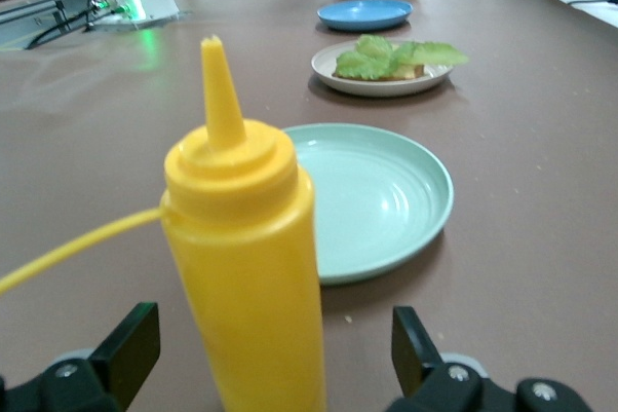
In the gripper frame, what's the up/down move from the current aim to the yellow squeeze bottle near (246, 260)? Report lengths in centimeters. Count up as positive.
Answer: 4.2
